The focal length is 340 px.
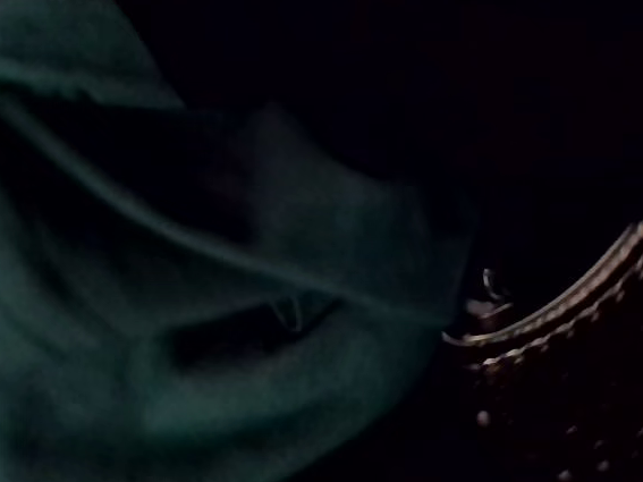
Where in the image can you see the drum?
[582, 343]

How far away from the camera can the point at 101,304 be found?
3.13 inches

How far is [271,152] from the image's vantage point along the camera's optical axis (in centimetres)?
7.9

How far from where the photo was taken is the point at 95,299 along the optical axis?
0.261 feet

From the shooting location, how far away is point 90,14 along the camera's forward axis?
0.256 feet

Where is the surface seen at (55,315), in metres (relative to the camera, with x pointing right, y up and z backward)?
(-0.058, -0.016, -0.078)

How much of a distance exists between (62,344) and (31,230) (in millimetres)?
26

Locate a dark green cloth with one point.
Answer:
(197, 343)

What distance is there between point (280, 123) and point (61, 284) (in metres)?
0.060

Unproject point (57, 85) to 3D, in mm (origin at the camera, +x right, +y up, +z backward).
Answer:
(-57, 34, -79)

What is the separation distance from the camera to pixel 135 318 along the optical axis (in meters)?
0.079

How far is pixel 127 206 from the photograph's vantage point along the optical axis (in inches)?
3.09

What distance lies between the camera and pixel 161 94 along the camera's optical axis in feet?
0.274

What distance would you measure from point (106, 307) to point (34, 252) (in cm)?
1.8

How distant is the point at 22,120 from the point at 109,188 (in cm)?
2.2

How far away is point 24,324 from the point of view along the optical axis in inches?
3.02
